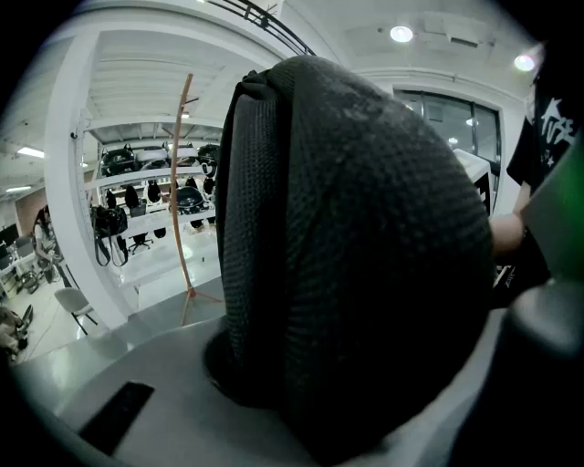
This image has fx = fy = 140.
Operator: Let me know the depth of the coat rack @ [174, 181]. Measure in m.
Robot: 0.660 m
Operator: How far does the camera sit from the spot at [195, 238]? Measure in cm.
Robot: 156.1 cm
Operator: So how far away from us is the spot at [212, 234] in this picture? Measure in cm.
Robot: 167.4 cm
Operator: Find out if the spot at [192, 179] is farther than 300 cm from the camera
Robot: no
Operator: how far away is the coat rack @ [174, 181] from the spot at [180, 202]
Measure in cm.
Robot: 56.1 cm
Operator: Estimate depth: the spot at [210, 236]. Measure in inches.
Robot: 64.2 in
